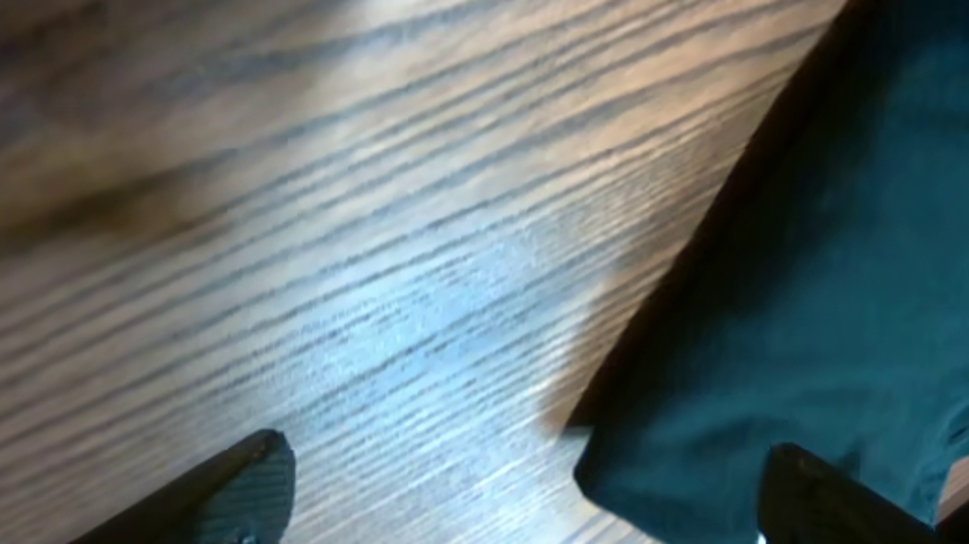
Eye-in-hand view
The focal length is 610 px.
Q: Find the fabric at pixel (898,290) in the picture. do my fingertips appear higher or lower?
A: lower
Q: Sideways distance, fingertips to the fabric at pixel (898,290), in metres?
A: right: 0.097 m
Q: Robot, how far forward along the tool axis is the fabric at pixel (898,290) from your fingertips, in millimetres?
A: 67 mm
